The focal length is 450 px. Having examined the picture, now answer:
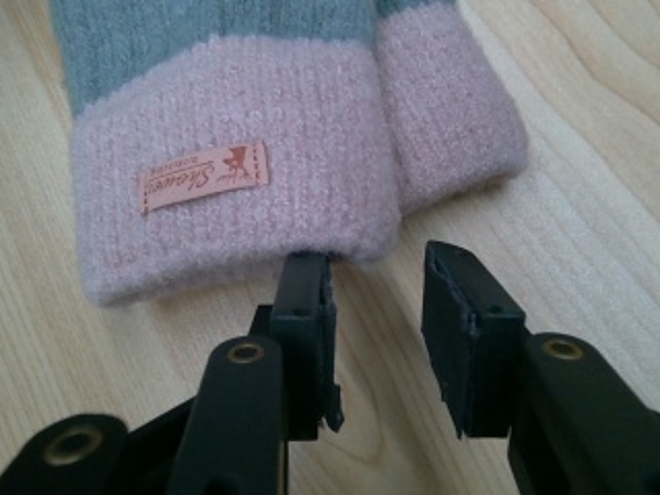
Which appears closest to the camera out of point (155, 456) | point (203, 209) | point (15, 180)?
point (155, 456)

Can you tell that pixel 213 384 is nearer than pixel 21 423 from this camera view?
Yes

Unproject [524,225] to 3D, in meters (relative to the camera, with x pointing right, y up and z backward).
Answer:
(0.053, 0.006, -0.121)

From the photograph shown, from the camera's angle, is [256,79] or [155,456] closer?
[155,456]

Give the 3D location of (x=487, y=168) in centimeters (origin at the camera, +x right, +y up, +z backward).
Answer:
(4.1, 2.1, -11.6)

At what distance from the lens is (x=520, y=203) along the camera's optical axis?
0.122 m

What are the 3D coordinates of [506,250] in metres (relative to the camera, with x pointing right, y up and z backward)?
(0.048, -0.001, -0.120)

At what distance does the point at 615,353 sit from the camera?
0.113m

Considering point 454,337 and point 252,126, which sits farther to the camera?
point 252,126

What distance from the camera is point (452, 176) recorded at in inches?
4.56

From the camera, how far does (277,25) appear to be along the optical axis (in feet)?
0.399

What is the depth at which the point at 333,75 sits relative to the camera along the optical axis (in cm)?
11.7

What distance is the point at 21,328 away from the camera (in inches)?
5.05

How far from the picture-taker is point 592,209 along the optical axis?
0.394 feet

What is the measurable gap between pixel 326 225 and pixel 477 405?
0.048 meters

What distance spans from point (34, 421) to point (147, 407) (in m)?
0.032

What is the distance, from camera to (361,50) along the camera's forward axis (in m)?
0.120

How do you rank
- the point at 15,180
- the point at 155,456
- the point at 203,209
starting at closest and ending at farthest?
the point at 155,456 → the point at 203,209 → the point at 15,180

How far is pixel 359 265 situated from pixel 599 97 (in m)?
0.084

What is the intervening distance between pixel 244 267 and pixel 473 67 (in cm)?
8.2

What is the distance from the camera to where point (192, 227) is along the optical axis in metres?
0.111

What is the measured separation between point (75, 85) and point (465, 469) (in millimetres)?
149

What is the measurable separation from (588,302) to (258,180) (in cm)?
9.1
